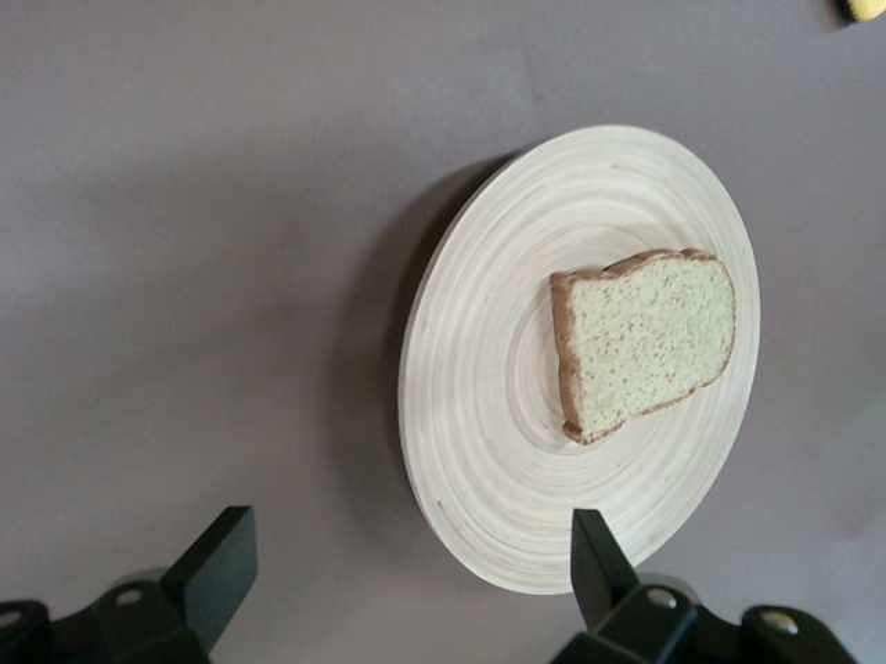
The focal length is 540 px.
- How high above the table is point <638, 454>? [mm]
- It's 21 mm up.
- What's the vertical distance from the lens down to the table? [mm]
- It's 283 mm up.
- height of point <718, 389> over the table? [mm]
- Its height is 37 mm.
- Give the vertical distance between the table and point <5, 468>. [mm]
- It's 0 mm up.
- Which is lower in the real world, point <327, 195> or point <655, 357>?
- Point <327, 195> is lower.
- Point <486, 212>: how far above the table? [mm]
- Its height is 38 mm.
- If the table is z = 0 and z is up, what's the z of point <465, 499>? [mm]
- It's 31 mm up.
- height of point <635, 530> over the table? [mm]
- It's 34 mm up.
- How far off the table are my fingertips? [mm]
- The drop is 148 mm.
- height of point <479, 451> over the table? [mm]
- It's 22 mm up.
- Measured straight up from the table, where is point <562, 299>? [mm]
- Its height is 25 mm.
